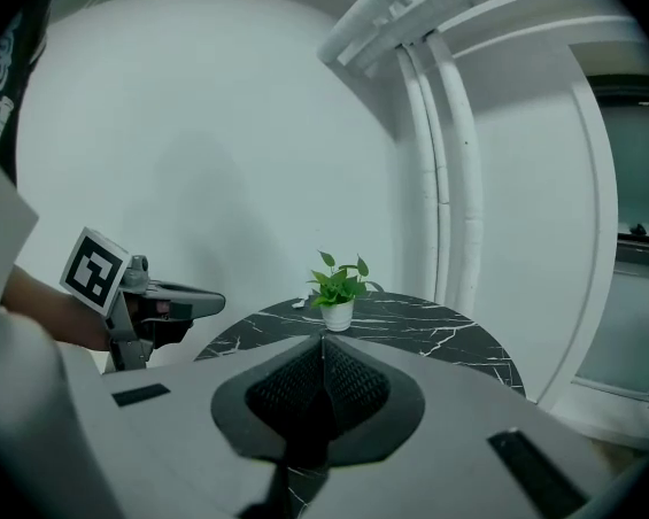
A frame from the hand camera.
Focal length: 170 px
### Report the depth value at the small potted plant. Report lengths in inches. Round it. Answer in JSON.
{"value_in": 18}

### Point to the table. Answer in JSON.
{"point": [440, 330]}

